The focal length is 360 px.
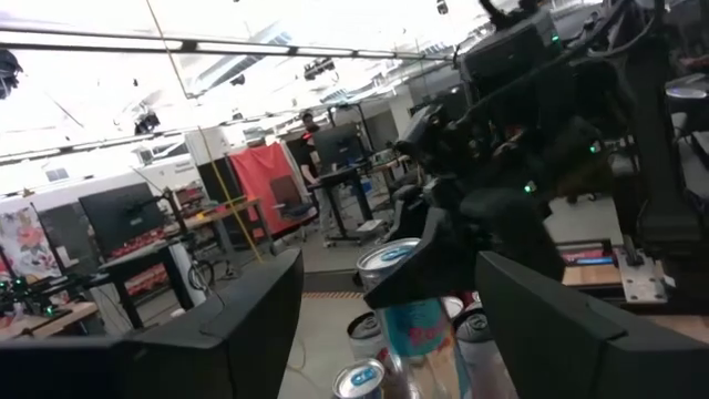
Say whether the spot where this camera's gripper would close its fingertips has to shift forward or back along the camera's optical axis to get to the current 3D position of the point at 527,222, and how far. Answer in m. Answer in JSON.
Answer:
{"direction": "forward", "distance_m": 0.072}

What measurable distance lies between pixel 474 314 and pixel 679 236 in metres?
0.373

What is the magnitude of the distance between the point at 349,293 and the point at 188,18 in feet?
9.289

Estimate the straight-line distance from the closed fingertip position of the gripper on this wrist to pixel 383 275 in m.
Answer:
0.131

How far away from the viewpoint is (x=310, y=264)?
4356 mm

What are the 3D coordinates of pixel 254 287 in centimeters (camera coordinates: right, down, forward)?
(-2.2, 1.8, 7.8)

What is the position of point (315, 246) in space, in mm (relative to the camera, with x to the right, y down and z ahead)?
(-599, 615, 5066)

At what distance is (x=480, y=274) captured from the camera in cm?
10.2

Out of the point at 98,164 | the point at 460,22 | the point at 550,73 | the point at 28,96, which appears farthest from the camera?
the point at 460,22

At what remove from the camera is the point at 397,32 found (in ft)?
16.027

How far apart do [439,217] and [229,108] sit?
17.754ft

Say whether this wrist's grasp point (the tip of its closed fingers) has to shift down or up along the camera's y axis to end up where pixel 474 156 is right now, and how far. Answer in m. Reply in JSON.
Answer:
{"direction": "up", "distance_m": 0.051}

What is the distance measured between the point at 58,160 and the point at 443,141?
521.8cm

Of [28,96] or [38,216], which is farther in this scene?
[28,96]

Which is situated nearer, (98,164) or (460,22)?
(98,164)

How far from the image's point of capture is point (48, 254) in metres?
3.236

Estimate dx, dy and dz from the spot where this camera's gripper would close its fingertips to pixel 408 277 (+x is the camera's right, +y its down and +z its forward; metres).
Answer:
(0.022, 0.029, 0.121)

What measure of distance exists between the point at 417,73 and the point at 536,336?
5.778 m

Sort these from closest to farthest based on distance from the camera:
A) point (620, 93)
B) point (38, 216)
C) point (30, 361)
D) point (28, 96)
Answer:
point (30, 361) < point (620, 93) < point (38, 216) < point (28, 96)

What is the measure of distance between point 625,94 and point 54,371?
339 mm

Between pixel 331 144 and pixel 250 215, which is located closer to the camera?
pixel 331 144

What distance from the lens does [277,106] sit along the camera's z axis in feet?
17.361

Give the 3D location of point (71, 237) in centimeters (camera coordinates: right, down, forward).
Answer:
(-266.5, 32.4, 330.4)

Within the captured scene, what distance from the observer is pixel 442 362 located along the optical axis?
260 millimetres

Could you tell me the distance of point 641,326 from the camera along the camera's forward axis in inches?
2.43

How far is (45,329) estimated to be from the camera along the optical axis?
2.028 m

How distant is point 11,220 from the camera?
3.145 m
